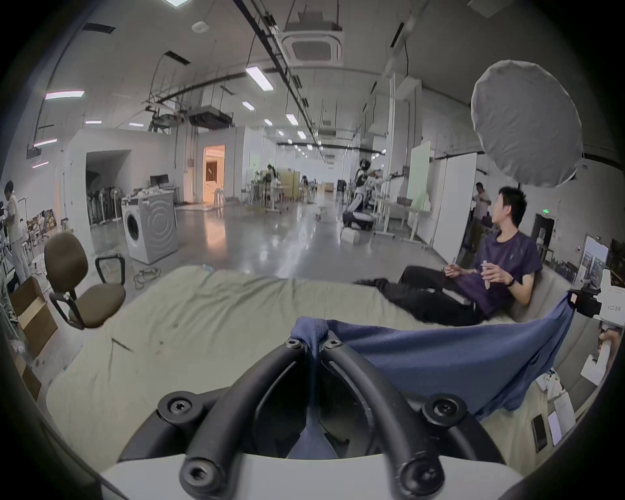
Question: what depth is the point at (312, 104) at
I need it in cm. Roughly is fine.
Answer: I'd estimate 570 centimetres.

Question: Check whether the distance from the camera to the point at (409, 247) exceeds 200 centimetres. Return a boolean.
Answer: true

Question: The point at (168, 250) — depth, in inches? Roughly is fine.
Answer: Approximately 80 inches.

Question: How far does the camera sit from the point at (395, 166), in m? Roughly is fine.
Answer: Estimated at 4.95 metres.

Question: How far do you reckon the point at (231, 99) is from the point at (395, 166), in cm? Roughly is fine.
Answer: About 621 centimetres, straight-line.

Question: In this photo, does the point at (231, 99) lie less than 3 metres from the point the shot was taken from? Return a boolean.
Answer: false

